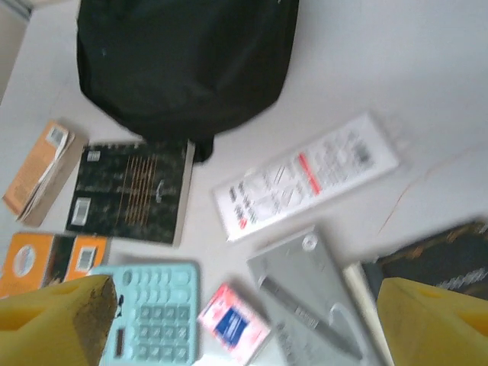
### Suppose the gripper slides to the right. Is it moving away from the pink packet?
Yes

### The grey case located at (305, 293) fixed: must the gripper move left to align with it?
No

